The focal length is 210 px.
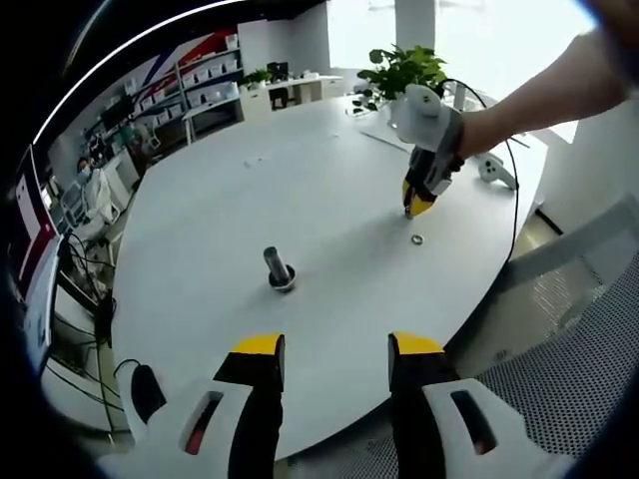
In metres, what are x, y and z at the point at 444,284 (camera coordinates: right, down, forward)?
(0.155, 0.059, 0.261)

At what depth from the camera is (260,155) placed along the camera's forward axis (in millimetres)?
564

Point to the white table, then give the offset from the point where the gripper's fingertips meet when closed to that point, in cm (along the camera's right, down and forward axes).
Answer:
(250, 200), offset (-17.2, -14.0, 28.9)

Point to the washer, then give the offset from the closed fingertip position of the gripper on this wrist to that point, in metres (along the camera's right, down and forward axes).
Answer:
(417, 239), offset (0.136, -0.055, 0.193)

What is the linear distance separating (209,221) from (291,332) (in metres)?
0.296

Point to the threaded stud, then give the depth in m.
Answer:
(278,267), 0.241 m

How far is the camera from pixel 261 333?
234mm

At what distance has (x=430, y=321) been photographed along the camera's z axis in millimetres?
230

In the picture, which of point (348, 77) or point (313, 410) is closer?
point (313, 410)

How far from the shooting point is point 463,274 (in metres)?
0.268

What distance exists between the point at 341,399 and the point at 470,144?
1.096ft

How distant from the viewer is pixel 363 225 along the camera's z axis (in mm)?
344

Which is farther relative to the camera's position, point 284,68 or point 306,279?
point 284,68

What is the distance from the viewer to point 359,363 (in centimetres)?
20.6

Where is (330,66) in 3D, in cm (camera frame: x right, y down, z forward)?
(-5.2, -353.6, 314.5)

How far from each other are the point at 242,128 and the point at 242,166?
0.459 m

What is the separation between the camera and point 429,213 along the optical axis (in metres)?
0.356

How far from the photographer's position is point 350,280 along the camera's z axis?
278 mm

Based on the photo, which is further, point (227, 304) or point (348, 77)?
point (348, 77)

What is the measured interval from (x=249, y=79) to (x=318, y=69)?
180.2 cm
